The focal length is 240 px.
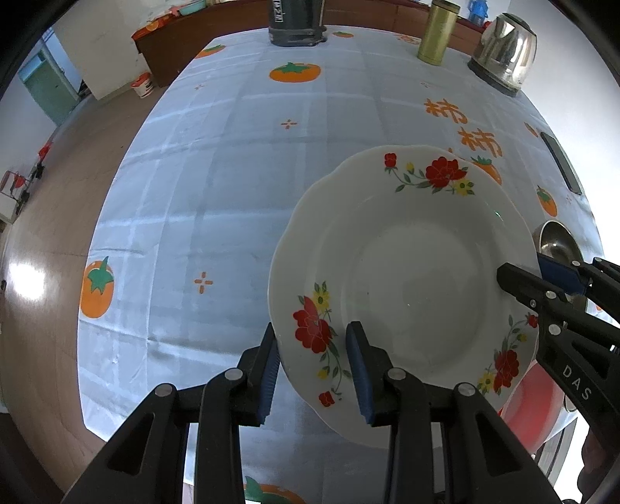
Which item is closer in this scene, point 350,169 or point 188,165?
point 350,169

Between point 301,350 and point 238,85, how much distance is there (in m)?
0.416

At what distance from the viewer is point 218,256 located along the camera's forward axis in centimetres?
21.8

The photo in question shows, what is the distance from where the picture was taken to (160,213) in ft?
0.775

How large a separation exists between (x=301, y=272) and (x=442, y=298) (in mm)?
91

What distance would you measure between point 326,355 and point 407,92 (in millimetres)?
403

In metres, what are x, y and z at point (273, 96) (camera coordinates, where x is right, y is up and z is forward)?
(-0.059, 0.256, 0.287)

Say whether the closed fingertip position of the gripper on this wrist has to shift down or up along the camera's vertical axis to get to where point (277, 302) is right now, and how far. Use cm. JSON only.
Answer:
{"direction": "up", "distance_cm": 1.8}

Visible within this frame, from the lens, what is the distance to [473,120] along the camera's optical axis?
276mm

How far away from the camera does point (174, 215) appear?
234 millimetres

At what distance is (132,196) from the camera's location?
24.8cm

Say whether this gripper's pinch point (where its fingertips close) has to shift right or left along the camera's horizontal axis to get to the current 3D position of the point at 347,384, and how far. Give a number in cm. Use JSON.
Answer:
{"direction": "right", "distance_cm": 1.8}

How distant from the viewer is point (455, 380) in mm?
118

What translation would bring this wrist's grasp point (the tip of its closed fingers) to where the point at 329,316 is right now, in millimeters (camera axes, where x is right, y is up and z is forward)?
(9, 9, -8)

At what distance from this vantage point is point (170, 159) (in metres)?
0.261

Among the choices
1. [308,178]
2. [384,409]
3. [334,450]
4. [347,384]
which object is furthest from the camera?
[308,178]

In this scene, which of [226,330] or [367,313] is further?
[226,330]

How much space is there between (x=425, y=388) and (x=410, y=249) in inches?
3.50

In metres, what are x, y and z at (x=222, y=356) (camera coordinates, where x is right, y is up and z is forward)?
(-0.081, -0.081, 0.193)

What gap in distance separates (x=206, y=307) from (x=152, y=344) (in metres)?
0.080

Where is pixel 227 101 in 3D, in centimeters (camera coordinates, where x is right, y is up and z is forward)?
(-13.3, 25.9, 29.0)

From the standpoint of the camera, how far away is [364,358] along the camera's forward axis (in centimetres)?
8.8

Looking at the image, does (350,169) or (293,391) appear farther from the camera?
(293,391)

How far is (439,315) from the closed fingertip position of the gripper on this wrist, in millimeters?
80

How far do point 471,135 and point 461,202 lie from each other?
0.254 m

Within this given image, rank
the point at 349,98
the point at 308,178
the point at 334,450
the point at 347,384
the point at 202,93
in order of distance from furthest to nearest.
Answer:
the point at 202,93
the point at 349,98
the point at 308,178
the point at 334,450
the point at 347,384

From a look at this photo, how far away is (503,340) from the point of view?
11.5 cm
